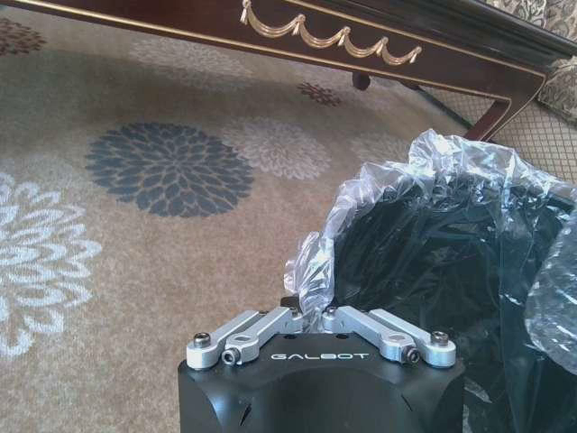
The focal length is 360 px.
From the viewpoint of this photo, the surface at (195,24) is 0.59 meters away.
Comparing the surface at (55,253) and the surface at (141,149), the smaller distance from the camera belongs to the surface at (55,253).
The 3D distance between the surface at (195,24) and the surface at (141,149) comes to 0.35 meters.
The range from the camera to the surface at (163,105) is 1.03 meters.
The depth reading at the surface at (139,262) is 0.61 meters.
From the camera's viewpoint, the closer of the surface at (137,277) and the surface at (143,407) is the surface at (143,407).
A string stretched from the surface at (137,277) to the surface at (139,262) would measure 0.03 meters.
